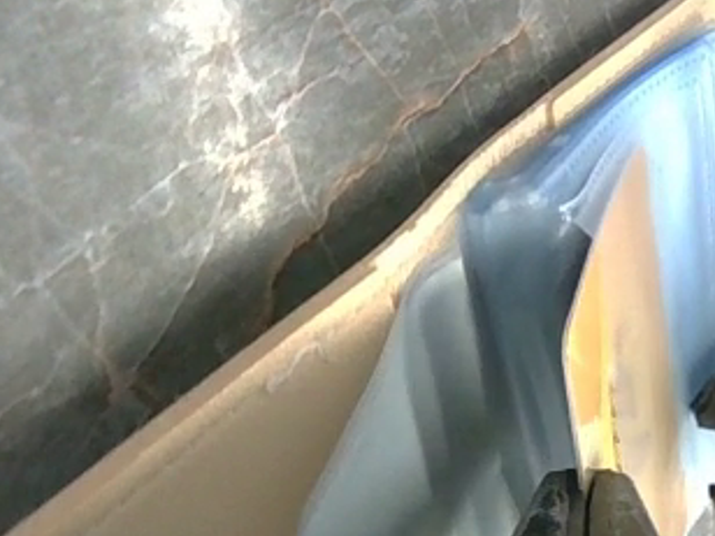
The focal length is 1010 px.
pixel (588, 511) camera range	12.3 cm
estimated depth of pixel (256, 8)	12.1 cm
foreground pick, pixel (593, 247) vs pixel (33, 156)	pixel (33, 156)
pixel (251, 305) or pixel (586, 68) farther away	pixel (586, 68)
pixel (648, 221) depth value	16.3 cm
